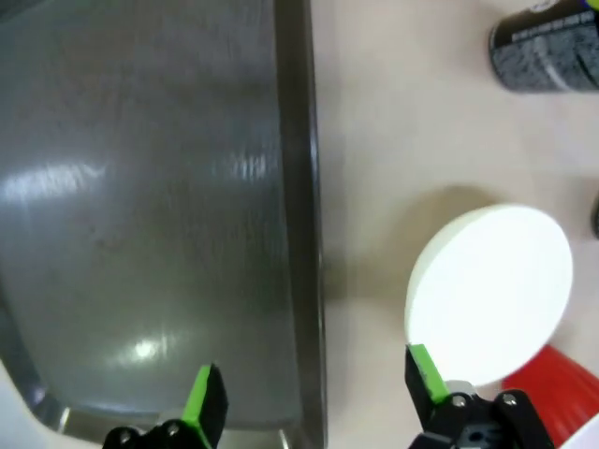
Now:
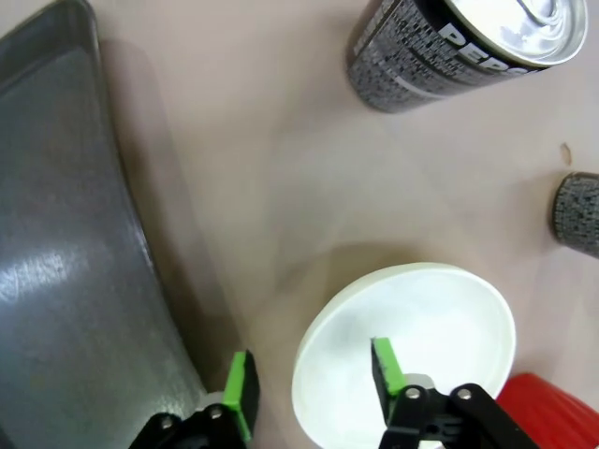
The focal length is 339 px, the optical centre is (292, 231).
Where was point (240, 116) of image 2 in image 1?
[406, 54]
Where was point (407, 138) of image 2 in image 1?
[513, 118]
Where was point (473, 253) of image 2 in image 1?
hidden
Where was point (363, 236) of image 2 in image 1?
[468, 183]
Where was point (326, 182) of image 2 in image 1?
[454, 130]
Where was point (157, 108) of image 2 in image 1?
[341, 22]
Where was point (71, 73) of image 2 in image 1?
out of view
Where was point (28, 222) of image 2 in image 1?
[164, 85]
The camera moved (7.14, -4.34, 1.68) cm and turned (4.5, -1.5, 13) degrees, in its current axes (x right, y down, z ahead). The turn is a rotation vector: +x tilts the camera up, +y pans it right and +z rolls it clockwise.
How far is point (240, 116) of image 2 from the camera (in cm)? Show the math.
Same point in image 1: (406, 54)
Lens distortion: too large to triangulate
Estimated depth ≈ 15.6 cm
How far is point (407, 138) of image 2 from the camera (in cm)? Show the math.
Same point in image 1: (513, 118)
Lens distortion: too large to triangulate
Estimated depth ≈ 17.1 cm
